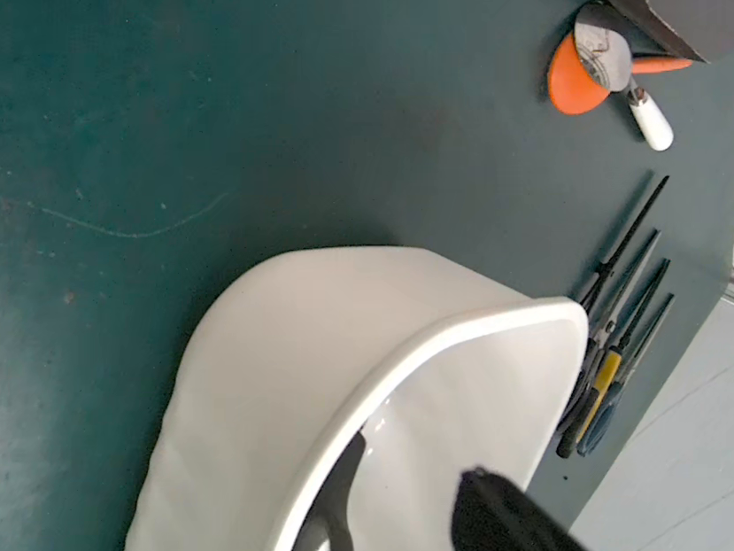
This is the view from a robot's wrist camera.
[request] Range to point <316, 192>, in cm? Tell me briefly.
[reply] Relative to the camera, point <316, 192> sits at a depth of 20.3 centimeters.
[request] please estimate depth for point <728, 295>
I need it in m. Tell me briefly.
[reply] In camera coordinates, point <728, 295> has a depth of 0.857 meters.
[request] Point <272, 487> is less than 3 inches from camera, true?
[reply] No.
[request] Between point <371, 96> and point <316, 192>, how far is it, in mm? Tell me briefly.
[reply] The 3D distance between point <316, 192> and point <371, 96> comes to 35 millimeters.
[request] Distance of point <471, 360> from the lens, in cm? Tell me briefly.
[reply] The camera sees point <471, 360> at a depth of 27.2 centimeters.
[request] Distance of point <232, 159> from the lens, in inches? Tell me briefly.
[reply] The camera sees point <232, 159> at a depth of 6.6 inches.
